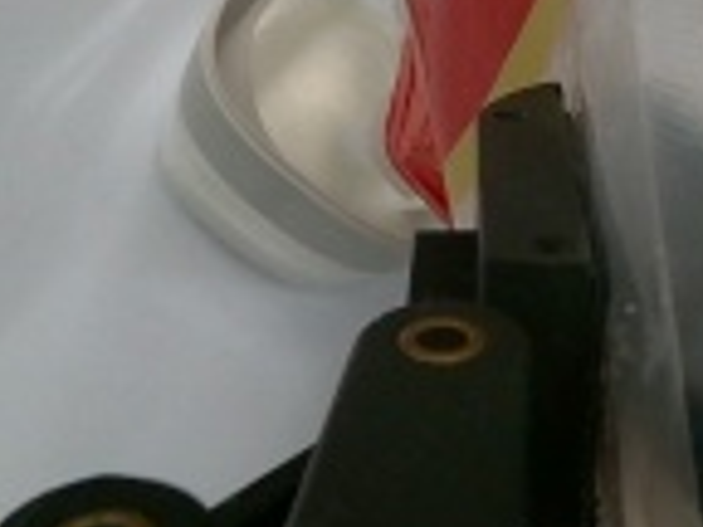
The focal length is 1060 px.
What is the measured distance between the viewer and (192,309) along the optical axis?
11.90 inches

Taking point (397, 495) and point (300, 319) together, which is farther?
point (300, 319)

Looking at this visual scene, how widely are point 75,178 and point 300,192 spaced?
0.358 feet

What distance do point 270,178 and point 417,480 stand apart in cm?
15.2

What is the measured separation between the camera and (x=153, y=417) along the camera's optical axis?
0.297 m

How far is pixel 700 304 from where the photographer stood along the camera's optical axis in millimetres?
72

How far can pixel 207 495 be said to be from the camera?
29.9 centimetres

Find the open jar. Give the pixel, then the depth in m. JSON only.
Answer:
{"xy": [295, 100], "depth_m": 0.313}

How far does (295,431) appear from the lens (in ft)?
1.004

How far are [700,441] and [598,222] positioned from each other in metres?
0.026

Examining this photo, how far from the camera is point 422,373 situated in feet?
0.244

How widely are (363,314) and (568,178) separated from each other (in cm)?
22.1

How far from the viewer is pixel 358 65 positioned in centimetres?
31.3

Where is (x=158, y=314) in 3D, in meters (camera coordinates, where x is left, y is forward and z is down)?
(0.051, 0.300, 0.013)

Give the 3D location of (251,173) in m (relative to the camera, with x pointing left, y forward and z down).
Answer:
(0.020, 0.221, -0.019)

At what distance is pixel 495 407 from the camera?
70mm

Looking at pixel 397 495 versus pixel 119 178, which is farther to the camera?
pixel 119 178

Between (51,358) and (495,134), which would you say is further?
(51,358)
